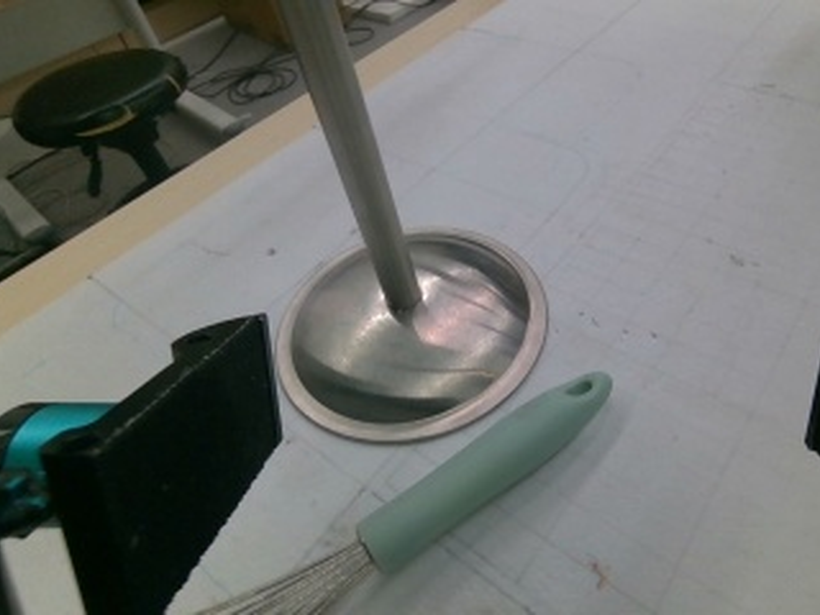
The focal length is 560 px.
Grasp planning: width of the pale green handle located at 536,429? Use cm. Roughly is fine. 2 cm
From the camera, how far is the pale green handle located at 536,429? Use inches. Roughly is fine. 9 in
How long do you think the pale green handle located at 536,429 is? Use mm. 122 mm
